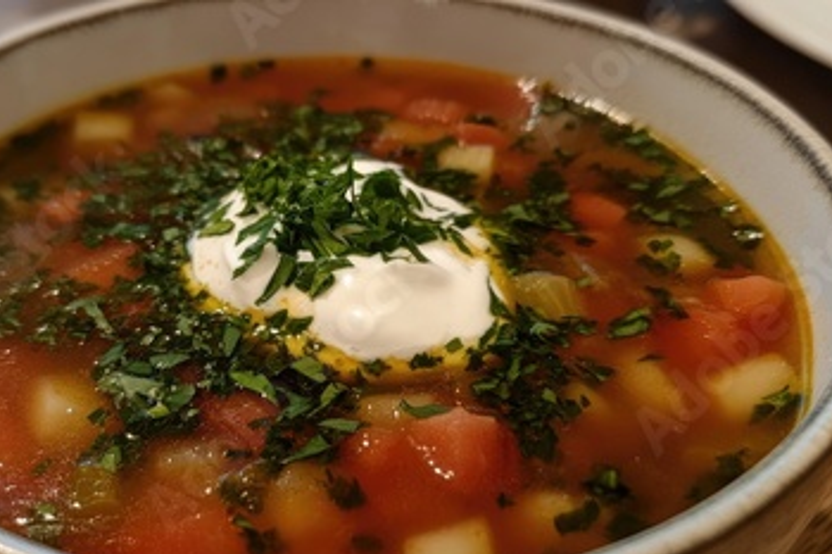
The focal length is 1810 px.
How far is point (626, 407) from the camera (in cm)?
27.1
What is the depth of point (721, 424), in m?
0.268
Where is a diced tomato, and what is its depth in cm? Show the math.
Location: (431, 464)
Endpoints: (341, 471), (514, 455)
Size in the image = sqrt((514 - 341)^2 + (471 - 455)^2) = 174 px
Actual size: about 2.5 cm
Depth = focal length * actual size / size in the image = 1810 * 2.5 / 174 = 26.0 cm
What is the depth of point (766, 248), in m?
0.297
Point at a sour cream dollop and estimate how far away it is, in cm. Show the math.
Location: (364, 286)
Endpoints: (191, 265), (490, 296)
Size in the image = sqrt((490 - 191)^2 + (296 - 265)^2) = 301 px
Actual size: about 4.6 cm
Depth = focal length * actual size / size in the image = 1810 * 4.6 / 301 = 27.7 cm
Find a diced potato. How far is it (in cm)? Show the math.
Location: (749, 386)
Endpoints: (714, 403), (792, 367)
Size in the image = sqrt((792 - 714)^2 + (403 - 367)^2) = 86 px
Actual size: about 1.3 cm
Depth = focal length * actual size / size in the image = 1810 * 1.3 / 86 = 27.4 cm
